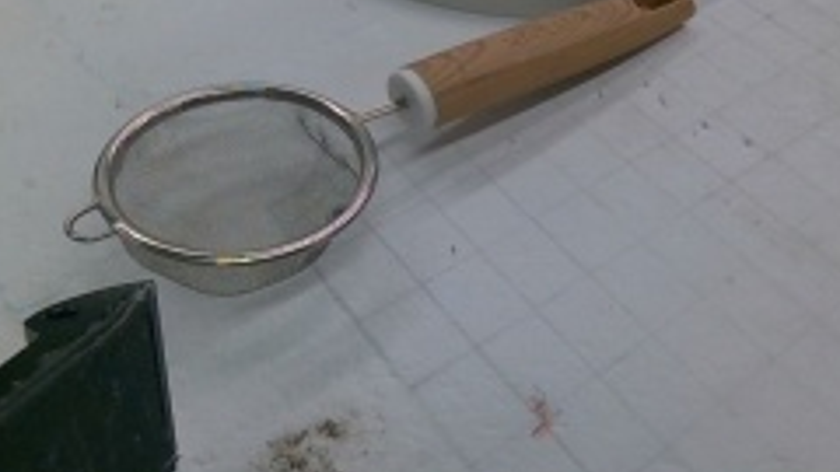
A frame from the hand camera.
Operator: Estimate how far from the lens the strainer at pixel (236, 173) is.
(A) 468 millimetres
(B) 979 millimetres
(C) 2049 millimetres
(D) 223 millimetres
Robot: D
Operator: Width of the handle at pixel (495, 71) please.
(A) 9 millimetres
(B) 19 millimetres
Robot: B
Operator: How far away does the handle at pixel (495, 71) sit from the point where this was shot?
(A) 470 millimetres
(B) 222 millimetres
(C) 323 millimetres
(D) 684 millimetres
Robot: B
